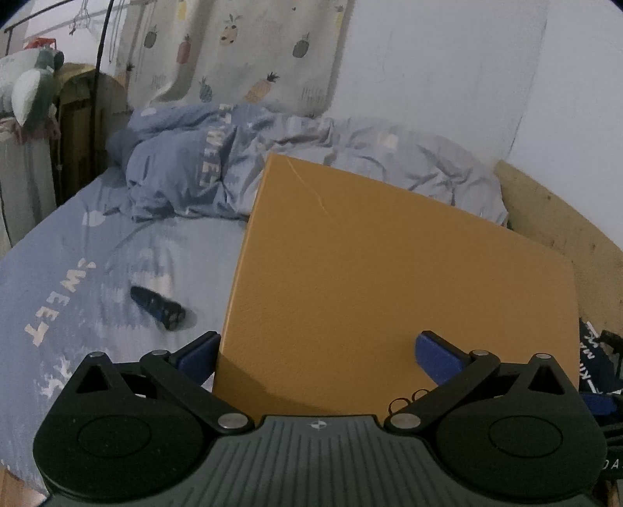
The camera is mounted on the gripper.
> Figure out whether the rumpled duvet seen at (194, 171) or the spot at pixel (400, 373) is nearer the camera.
The spot at pixel (400, 373) is the nearer one.
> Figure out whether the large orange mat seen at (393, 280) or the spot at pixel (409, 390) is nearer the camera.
The spot at pixel (409, 390) is the nearer one.
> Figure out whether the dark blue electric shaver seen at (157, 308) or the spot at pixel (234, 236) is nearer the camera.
The dark blue electric shaver seen at (157, 308) is the nearer one.
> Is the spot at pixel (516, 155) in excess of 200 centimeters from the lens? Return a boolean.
false
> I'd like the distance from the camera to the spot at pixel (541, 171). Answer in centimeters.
108.1 centimeters from the camera.
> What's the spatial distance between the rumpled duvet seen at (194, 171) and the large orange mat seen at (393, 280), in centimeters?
roughly 84.5 centimeters
